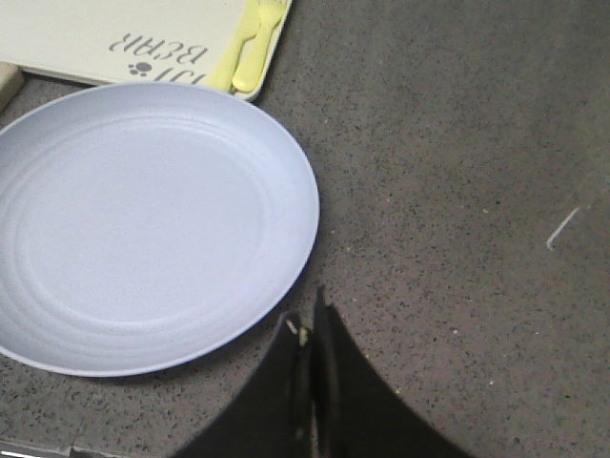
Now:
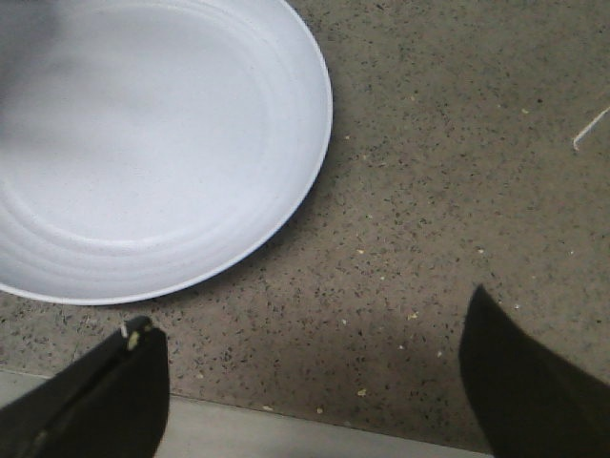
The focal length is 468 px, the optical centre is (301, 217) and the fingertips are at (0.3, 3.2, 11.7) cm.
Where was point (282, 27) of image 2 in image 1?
[277, 143]
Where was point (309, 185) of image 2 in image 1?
[299, 271]
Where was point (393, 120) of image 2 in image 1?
[372, 218]
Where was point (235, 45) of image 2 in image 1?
[237, 157]
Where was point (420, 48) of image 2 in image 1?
[393, 160]
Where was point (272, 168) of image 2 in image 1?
[266, 258]
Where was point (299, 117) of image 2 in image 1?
[291, 215]
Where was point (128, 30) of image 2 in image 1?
[145, 146]
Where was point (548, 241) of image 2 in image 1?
[515, 323]
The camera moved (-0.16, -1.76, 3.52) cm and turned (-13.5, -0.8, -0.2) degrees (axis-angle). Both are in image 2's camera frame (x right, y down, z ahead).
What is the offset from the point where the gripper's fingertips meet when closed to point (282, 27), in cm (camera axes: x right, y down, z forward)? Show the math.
Match in image 1: (277, 143)
Lens distortion: small
Corrected for the turn = (277, 143) rotated by (13.5, 0.8, 0.2) degrees = (283, 23)
Disparity in y = 23 - 27 = -4 px, too small to triangulate
Estimated depth ≈ 28.6 cm
Right of the camera = (x - centre x) × depth / focal length = (282 - 301) × 28.6 / 468 = -1.2 cm
Down from the camera = (y - centre y) × depth / focal length = (27 - 217) × 28.6 / 468 = -11.6 cm
Offset = (right, down, depth) - fingertips = (-1.2, -11.6, 28.6) - (0.3, 3.2, 11.7) = (-1.5, -14.8, 16.9) cm
Between the fingers? no
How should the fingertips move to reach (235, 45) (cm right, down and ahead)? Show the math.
Match in image 1: (237, 157)
Lens distortion: small
Corrected for the turn = (237, 157) rotated by (13.5, 0.8, 0.2) degrees = (240, 39)
Disparity in y = 39 - 45 = -6 px, too small to triangulate
Estimated depth ≈ 30.0 cm
Right of the camera = (x - centre x) × depth / focal length = (235 - 301) × 30.0 / 468 = -4.2 cm
Down from the camera = (y - centre y) × depth / focal length = (45 - 217) × 30.0 / 468 = -11.0 cm
Offset = (right, down, depth) - fingertips = (-4.2, -11.0, 30.0) - (0.3, 3.2, 11.7) = (-4.5, -14.2, 18.3) cm
Between the fingers? no
